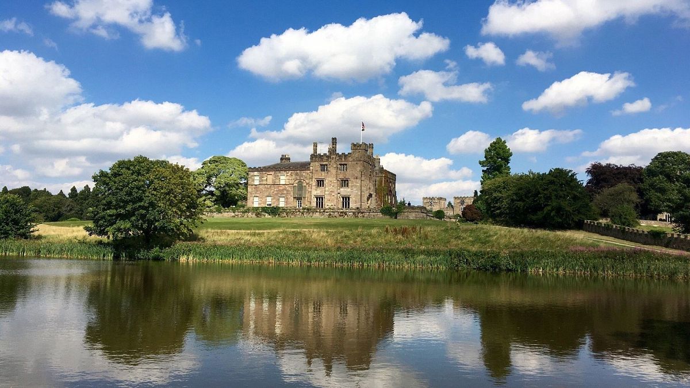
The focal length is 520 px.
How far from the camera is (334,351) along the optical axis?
13773mm

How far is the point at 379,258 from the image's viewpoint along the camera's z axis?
36.7 meters

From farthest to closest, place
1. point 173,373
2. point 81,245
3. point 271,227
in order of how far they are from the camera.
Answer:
point 271,227 > point 81,245 > point 173,373

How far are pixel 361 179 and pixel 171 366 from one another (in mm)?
56456

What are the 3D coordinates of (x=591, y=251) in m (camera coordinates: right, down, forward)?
(16.86, 3.93, 35.44)

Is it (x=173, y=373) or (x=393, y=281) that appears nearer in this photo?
(x=173, y=373)

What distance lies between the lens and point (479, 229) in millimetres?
49375

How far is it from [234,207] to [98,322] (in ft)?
169

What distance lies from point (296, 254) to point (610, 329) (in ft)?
78.4

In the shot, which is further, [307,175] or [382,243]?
[307,175]

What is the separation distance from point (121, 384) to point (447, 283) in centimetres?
2125

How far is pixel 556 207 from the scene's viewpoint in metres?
50.9

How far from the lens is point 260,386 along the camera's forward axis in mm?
10680

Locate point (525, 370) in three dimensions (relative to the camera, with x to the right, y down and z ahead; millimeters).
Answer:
(4318, 4229, 12406)

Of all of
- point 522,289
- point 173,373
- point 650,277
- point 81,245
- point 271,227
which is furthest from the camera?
point 271,227

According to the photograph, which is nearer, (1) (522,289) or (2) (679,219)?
(1) (522,289)

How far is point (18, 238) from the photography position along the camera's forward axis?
4609 centimetres

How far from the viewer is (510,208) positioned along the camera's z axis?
57406 mm

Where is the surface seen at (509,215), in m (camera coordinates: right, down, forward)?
(18.41, 2.39, 58.09)

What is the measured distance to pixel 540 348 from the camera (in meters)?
14.7

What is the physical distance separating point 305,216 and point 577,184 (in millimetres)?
31229

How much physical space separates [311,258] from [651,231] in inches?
1112

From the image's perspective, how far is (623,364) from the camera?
43.3 ft
